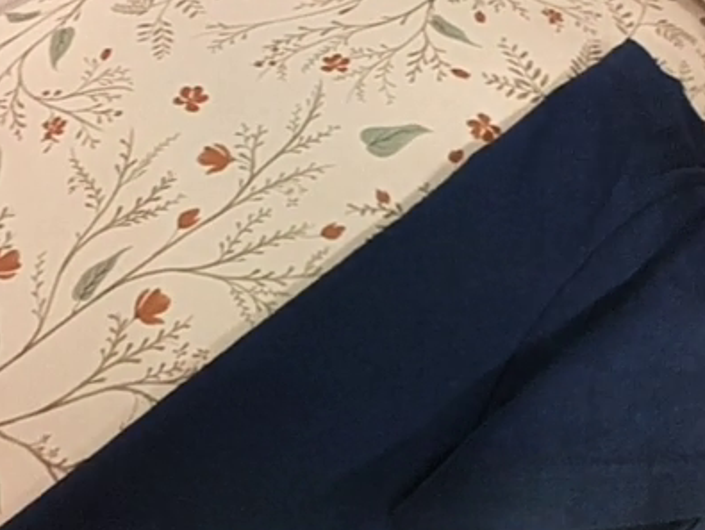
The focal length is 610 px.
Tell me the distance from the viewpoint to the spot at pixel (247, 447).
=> 205 millimeters.
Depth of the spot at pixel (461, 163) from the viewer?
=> 272 millimeters.
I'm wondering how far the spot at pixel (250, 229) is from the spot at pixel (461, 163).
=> 100 millimeters.
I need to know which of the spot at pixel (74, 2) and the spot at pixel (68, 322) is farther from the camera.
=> The spot at pixel (74, 2).
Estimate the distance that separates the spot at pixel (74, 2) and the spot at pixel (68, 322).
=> 203 millimeters.
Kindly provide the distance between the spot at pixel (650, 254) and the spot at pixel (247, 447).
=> 186 millimeters.
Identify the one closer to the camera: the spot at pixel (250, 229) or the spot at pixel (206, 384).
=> The spot at pixel (206, 384).
